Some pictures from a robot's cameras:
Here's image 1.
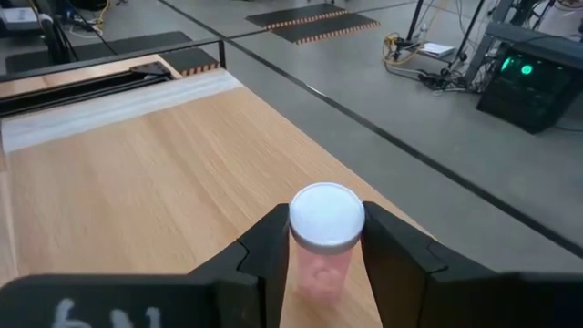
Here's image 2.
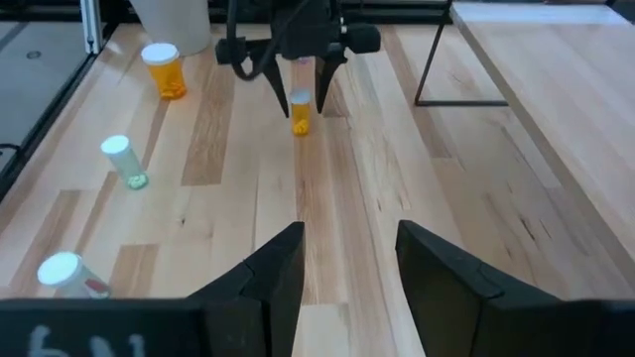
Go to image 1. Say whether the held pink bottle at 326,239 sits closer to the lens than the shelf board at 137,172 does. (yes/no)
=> yes
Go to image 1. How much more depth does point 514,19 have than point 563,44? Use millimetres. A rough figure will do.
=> approx. 405 mm
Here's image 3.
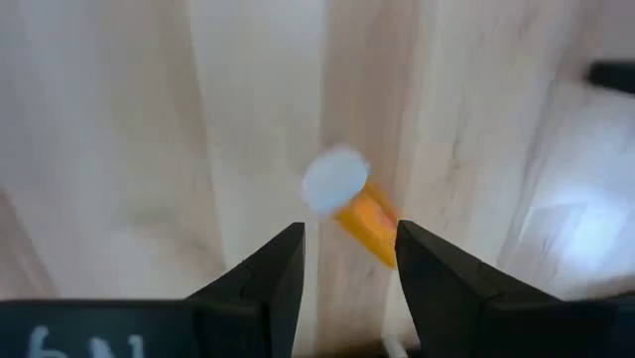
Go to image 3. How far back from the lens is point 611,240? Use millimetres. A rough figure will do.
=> approx. 236 mm
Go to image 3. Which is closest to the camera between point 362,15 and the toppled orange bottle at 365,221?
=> point 362,15
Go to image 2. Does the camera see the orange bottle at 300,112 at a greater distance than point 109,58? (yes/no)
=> no
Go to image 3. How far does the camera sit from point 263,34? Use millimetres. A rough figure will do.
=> approx. 105 mm
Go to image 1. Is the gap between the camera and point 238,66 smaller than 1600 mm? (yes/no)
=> no
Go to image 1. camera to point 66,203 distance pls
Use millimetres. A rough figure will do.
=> approx. 180 mm
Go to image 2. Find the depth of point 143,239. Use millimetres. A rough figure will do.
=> approx. 325 mm
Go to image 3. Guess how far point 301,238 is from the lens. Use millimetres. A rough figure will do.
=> approx. 92 mm
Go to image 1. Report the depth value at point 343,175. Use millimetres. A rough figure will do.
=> approx. 217 mm
